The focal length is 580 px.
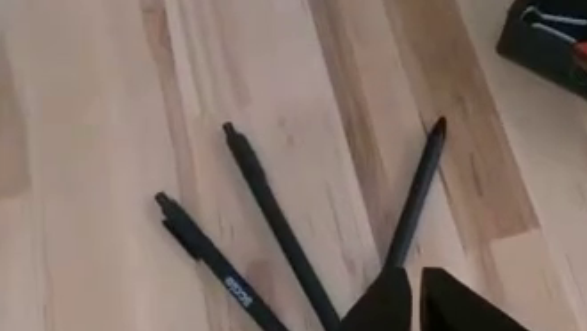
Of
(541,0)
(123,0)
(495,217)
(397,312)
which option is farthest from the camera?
(123,0)

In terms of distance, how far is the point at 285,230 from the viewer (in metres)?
0.308

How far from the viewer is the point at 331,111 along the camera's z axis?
1.095 feet

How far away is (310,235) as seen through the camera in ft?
1.016

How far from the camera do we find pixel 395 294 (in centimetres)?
9.0

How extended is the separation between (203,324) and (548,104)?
22.4cm

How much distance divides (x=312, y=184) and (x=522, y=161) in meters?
0.116

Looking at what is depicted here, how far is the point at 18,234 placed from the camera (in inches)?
13.32

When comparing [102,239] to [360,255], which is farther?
[102,239]

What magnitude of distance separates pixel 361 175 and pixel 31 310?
19.0cm

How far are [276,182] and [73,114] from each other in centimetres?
13.1

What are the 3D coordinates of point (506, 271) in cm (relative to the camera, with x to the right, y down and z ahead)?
(11.0, 5.5, 28.5)

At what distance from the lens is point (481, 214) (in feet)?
0.978

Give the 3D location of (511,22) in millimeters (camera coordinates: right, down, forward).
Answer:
(121, -79, 310)

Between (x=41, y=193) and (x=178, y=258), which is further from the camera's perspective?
(x=41, y=193)

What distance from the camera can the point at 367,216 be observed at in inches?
12.14

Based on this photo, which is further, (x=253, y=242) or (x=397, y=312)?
(x=253, y=242)

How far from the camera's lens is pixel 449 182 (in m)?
0.307

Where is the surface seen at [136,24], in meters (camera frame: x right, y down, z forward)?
(-0.096, -0.087, 0.376)

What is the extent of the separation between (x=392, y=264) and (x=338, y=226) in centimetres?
3.6

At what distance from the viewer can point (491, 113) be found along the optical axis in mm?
317

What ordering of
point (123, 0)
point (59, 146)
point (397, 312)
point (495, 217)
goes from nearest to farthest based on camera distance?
1. point (397, 312)
2. point (495, 217)
3. point (59, 146)
4. point (123, 0)

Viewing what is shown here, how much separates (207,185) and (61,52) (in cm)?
13.3
